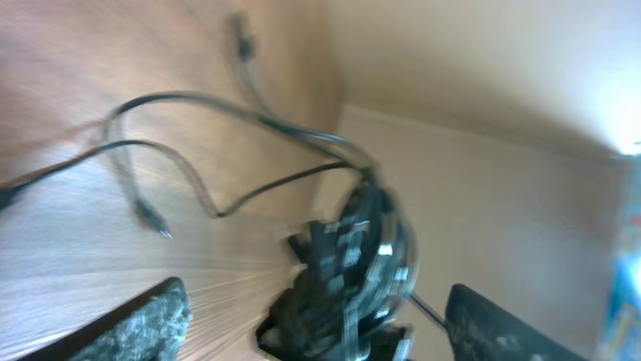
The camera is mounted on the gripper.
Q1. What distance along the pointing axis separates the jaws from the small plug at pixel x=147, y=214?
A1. Approx. 19.1 cm.

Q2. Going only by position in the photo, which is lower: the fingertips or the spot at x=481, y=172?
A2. The fingertips.

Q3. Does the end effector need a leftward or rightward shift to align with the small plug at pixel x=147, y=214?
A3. Left.

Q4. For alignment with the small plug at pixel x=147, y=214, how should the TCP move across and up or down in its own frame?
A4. 16.4 cm to the left, 9.1 cm down.

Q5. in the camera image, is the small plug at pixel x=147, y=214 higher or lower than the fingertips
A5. Higher.

